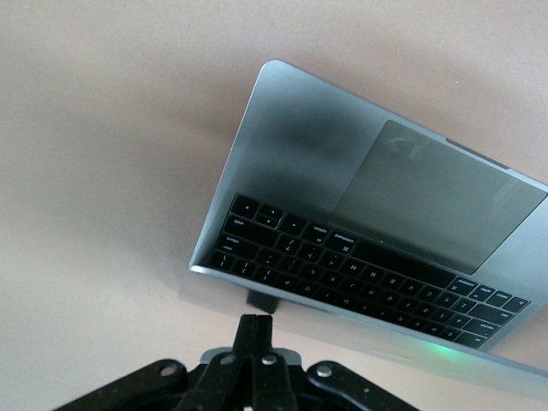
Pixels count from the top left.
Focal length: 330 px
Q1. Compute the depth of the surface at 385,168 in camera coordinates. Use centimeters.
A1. 22.4 cm

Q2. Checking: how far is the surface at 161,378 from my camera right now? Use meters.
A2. 0.105 m

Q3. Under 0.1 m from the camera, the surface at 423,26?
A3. No

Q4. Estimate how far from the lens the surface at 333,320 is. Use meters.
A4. 0.230 m

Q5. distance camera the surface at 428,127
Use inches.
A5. 8.5 in

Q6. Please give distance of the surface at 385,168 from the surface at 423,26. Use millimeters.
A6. 85 mm

